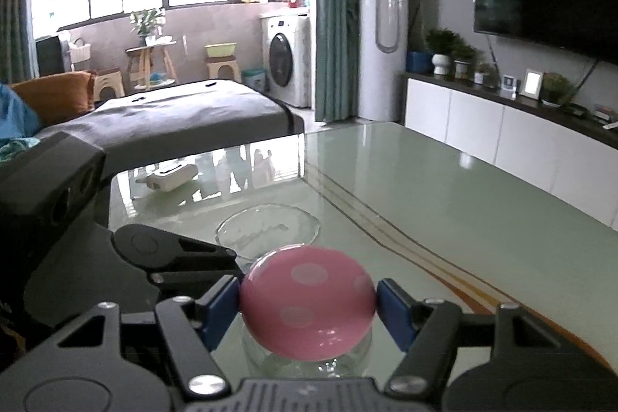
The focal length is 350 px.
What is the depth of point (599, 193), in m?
1.235
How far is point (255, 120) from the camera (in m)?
1.179
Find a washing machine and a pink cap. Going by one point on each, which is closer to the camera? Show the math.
Washing machine: at (288, 33), depth ≈ 261.3 cm
Pink cap: at (309, 301), depth ≈ 12.0 cm
Depths: 12.0 < 261.3
Closer: pink cap
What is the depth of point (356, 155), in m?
0.694
